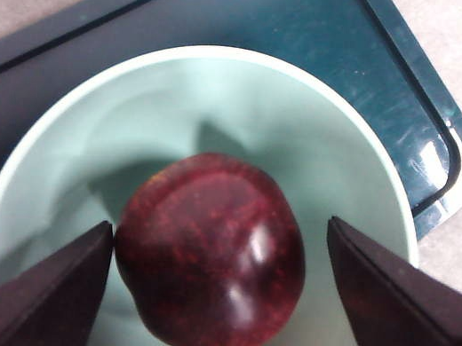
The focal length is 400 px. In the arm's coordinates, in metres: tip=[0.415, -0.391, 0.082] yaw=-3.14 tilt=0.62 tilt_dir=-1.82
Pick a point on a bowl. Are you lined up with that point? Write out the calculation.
Bowl: at (168, 106)
Spot straight below the gripper: (224, 230)
Offset right in the picture: about -0.018 m
Offset up in the picture: about 0.043 m
Picture right, in the arm's axes = (cos(yaw), sin(yaw)) = (cos(-3.14), sin(-3.14)) = (-1.000, -0.002)
Picture up, in the arm's axes = (-sin(yaw), cos(yaw)) = (0.002, -1.000)
Move = offset right * picture right + offset up * picture up = -0.018 * (-1.000, -0.002) + 0.043 * (0.002, -1.000) = (0.018, -0.043) m
New position = tip + move = (0.415, -0.391) + (0.018, -0.043) = (0.433, -0.434) m
Length of the move = sqrt(0.018^2 + (-0.043)^2) = 0.047 m
Lined up (within 0.02 m)? 0.047 >= 0.02, so no
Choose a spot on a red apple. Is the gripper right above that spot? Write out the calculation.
Red apple: at (210, 248)
Spot straight below the gripper: (224, 230)
Offset right in the picture: about -0.007 m
Offset up in the picture: about -0.004 m
Picture right, in the arm's axes = (cos(yaw), sin(yaw)) = (cos(-3.14), sin(-3.14)) = (-1.000, -0.002)
Picture up, in the arm's axes = (-sin(yaw), cos(yaw)) = (0.002, -1.000)
Move = offset right * picture right + offset up * picture up = -0.007 * (-1.000, -0.002) + (-0.004) * (0.002, -1.000) = (0.007, 0.004) m
New position = tip + move = (0.415, -0.391) + (0.007, 0.004) = (0.422, -0.387) m
Length of the move = sqrt(0.007^2 + 0.004^2) = 0.008 m
Lined up (within 0.02 m)? 0.008 < 0.02, so yes
